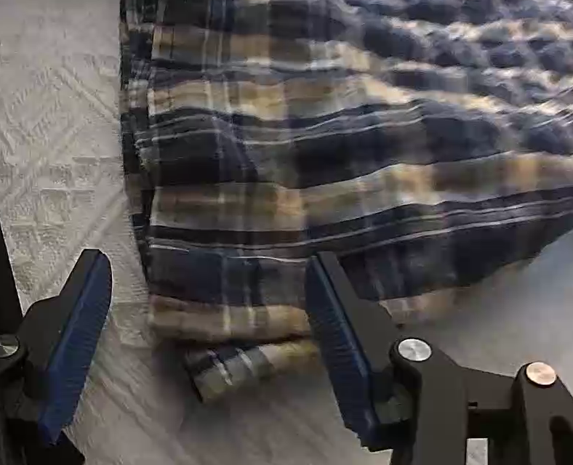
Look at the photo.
What is the depth value of the white textured cover at column 53, row 103, in cm? Just the number. 14.2
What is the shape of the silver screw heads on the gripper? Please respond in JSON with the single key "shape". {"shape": "round"}
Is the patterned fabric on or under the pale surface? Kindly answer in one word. On
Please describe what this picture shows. A plaid cloth in dark blue, tan and white lies crumpled on a pale textured surface, with the dark fingers of a gripper visible in the lower part of the view.
How far back from the lens is the spot at pixel column 446, row 43, in cm? Just the number. 21.3
how far is it the spot at pixel column 275, row 365 to the white textured cover at column 53, row 103
[cm] Just the number. 11.9
